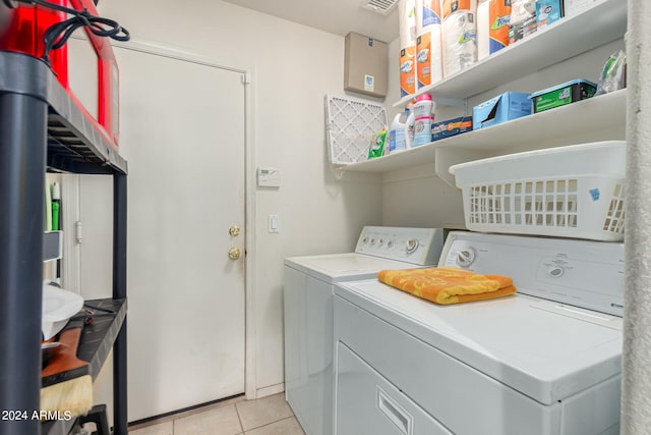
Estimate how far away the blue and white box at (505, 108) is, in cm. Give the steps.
Opposite edges: (472, 116), (531, 100)
True size ≈ 23.6 cm
Apparent size = √((531 - 472)² + (116 - 100)²) = 61 px
Focal length ≈ 290 px
Distance from the camera = focal length × true size / apparent size = 290 × 23.6 / 61 = 112.2 cm
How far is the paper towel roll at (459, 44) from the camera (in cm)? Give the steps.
Opposite edges: (458, 2), (460, 71)
True size ≈ 31.4 cm
Apparent size = √((460 - 458)² + (71 - 2)²) = 69 px
Distance from the camera = focal length × true size / apparent size = 290 × 31.4 / 69 = 132.0 cm
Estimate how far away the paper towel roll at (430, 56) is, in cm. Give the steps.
Opposite edges: (429, 26), (431, 85)
True size ≈ 29.5 cm
Apparent size = √((431 - 429)² + (85 - 26)²) = 59 px
Distance from the camera = focal length × true size / apparent size = 290 × 29.5 / 59 = 145.0 cm
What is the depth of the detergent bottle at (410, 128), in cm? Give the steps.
Opposite edges: (410, 104), (408, 148)
True size ≈ 24.4 cm
Apparent size = √((410 - 408)² + (148 - 104)²) = 44 px
Distance from the camera = focal length × true size / apparent size = 290 × 24.4 / 44 = 160.8 cm
